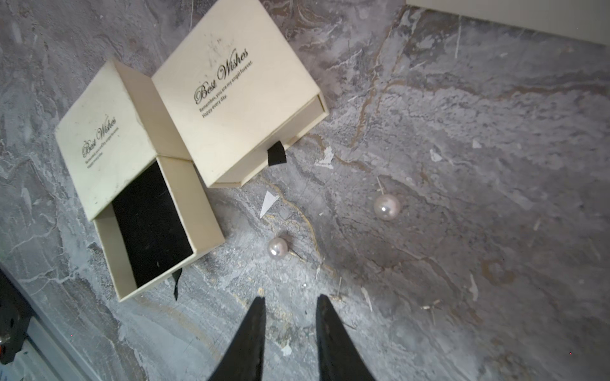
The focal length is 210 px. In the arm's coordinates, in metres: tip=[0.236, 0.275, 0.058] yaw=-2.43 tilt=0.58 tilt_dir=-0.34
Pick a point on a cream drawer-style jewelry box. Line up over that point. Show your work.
Cream drawer-style jewelry box: at (125, 155)
Where the gripper would land: (316, 273)
Error right in the image ≈ -0.122 m
Error up in the image ≈ 0.072 m
Image right, in the arm's axes = (cos(yaw), sin(yaw)) = (cos(-2.43), sin(-2.43)) = (-0.757, -0.653)
Image up, in the arm's axes = (-sin(yaw), cos(yaw)) = (0.653, -0.757)
Move = error right · image right + error up · image up = -0.122 · (-0.757, -0.653) + 0.072 · (0.653, -0.757) = (0.139, 0.025) m
Goal = tip + move = (0.236, 0.275) + (0.139, 0.025) = (0.375, 0.300) m
Length of the move = √(0.139² + 0.025²) = 0.141 m
Lined up before the move (within 0.02 m)? 0.141 ≥ 0.02, so no
